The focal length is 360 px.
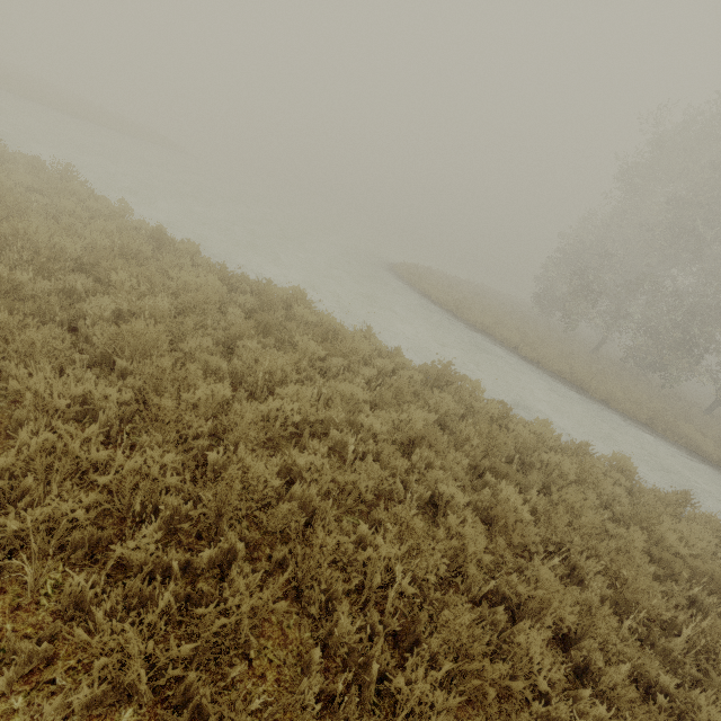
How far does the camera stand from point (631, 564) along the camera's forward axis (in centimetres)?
464

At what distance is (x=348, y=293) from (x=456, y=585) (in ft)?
39.9

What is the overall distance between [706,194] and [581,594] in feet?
78.2

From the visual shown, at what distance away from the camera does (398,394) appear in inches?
271

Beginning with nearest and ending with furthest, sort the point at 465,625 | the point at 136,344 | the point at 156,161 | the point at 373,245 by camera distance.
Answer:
the point at 465,625 < the point at 136,344 < the point at 156,161 < the point at 373,245

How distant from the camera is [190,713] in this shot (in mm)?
2211

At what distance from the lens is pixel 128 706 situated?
221 cm

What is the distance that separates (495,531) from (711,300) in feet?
86.0

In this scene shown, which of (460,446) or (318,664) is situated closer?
(318,664)

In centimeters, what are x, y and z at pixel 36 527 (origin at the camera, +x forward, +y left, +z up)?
(255, 229, -118)

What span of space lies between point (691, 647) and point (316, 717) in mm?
4777

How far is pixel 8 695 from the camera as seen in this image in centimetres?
206

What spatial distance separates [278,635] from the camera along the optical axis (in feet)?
9.41

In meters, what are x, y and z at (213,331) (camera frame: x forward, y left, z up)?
(6.31, 2.57, 0.50)

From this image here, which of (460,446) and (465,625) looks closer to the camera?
(465,625)

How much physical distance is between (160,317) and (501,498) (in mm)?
5986

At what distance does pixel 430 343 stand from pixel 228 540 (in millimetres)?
10977

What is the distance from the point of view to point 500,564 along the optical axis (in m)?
4.20

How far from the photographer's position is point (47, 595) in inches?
98.7

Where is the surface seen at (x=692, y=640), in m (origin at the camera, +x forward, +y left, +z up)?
(4.19, -3.86, -3.25)

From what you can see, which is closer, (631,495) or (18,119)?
(631,495)

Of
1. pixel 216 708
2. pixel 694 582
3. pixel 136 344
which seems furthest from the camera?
pixel 694 582

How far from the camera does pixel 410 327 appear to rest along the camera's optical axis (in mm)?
14047
